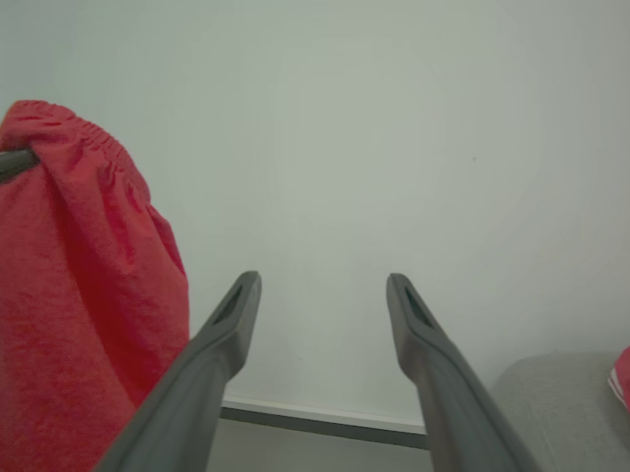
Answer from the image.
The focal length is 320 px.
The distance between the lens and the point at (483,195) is 50.1 cm.
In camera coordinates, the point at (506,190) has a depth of 49.0 cm.
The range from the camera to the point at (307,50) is 53.0 cm.
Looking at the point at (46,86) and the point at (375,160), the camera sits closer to the point at (375,160).
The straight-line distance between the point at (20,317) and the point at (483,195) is 55.3 cm.
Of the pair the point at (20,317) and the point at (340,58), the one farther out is the point at (340,58).
